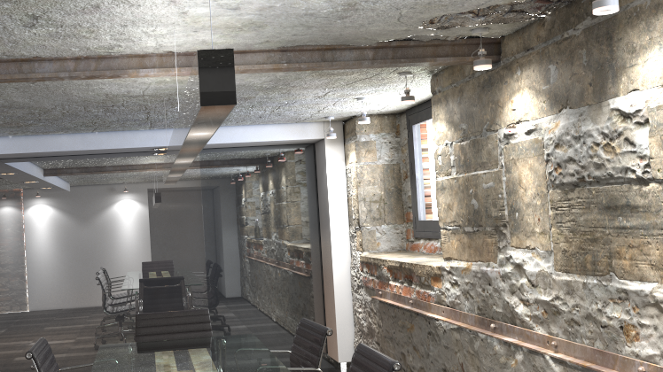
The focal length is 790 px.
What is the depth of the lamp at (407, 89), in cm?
434.1
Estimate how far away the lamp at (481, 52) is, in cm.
337.7
